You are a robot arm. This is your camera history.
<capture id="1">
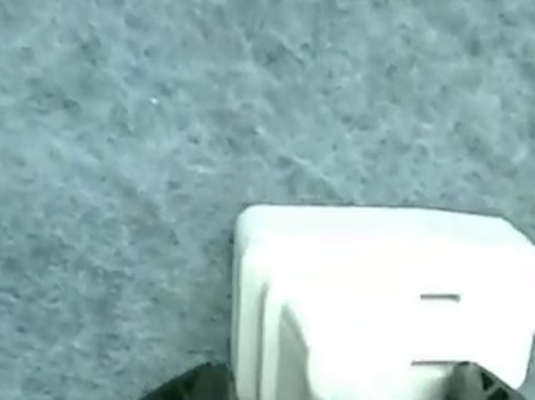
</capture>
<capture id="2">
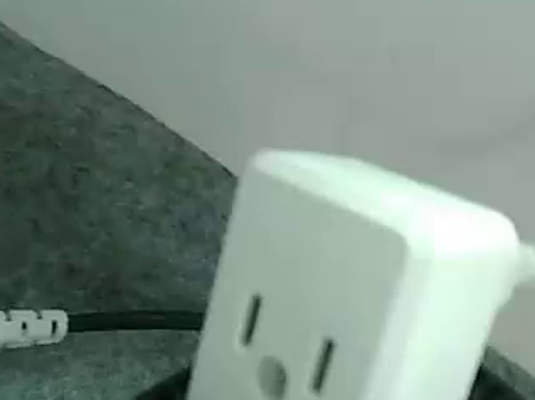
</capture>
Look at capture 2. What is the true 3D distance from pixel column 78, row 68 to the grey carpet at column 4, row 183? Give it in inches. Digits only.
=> 2.3
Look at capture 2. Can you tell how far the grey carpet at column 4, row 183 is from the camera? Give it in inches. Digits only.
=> 8.7
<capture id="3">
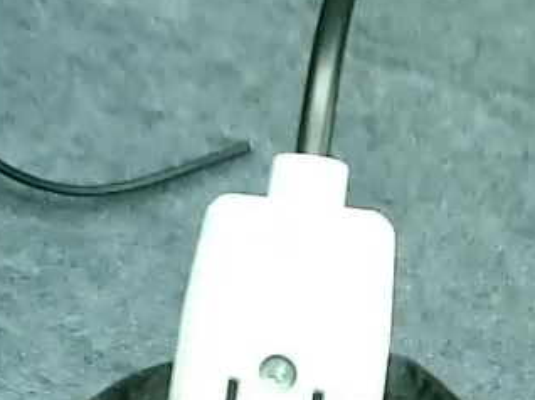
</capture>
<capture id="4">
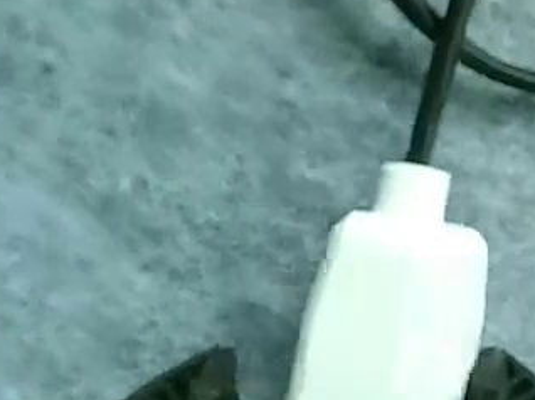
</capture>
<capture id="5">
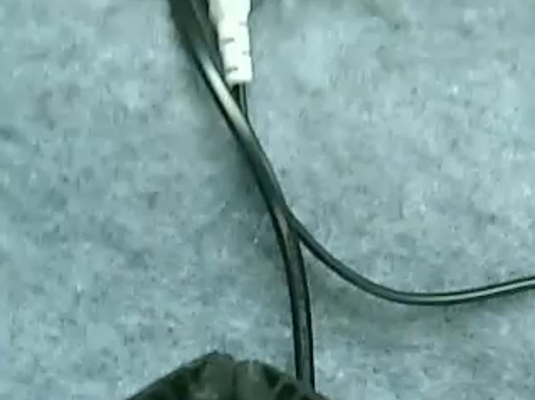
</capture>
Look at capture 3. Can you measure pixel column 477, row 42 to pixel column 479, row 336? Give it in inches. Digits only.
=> 3.9
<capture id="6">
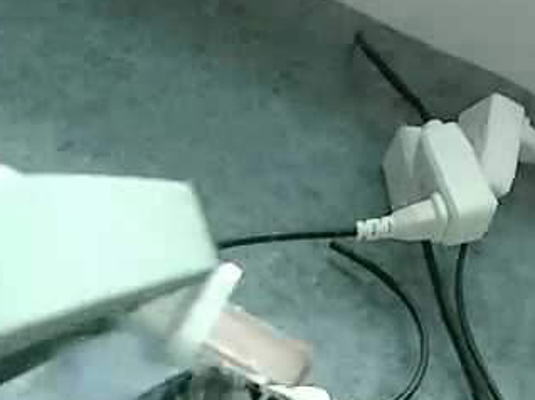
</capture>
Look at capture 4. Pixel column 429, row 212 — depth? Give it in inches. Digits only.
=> 4.1
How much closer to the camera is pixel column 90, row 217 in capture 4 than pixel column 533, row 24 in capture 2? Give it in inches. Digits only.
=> 3.6
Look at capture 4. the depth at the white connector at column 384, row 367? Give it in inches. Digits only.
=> 4.1
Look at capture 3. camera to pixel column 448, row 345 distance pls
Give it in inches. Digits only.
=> 10.0
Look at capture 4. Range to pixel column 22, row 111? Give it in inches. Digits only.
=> 4.3
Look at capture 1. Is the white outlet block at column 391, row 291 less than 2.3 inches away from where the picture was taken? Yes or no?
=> no
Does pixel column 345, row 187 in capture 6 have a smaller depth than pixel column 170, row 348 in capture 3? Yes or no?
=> no
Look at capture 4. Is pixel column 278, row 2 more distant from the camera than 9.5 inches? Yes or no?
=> no
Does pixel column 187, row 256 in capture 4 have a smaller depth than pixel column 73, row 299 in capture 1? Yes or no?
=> yes
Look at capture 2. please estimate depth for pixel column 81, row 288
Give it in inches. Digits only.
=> 8.5
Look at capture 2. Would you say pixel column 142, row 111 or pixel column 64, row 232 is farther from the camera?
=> pixel column 142, row 111
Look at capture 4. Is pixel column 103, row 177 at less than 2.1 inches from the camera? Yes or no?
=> no
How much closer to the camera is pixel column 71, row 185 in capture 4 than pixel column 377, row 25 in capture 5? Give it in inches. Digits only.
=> 4.3
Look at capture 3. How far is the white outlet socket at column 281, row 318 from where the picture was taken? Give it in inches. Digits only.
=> 4.4
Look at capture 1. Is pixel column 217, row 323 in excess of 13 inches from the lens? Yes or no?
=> no
